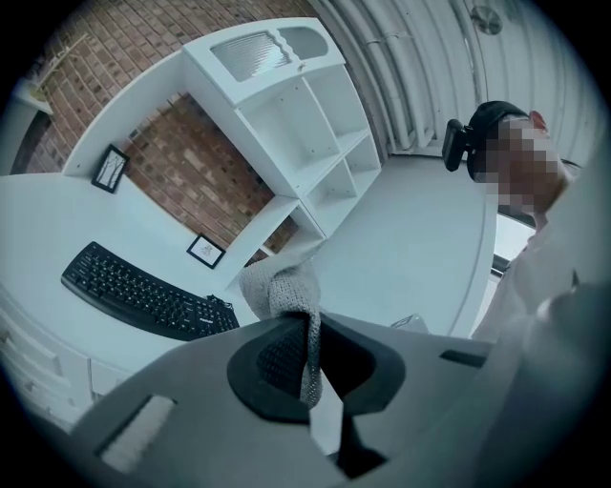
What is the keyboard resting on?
The keyboard is on a white desk.

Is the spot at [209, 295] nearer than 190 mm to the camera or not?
no

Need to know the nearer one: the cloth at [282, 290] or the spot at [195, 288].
the cloth at [282, 290]

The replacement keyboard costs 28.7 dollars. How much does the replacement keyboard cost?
The replacement keyboard costs 28.7 dollars.

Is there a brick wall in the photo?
Yes, there is.

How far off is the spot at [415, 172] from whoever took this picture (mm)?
roughly 1166 mm

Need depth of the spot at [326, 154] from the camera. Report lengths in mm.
roughly 702 mm

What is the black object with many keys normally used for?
Typing on a computer

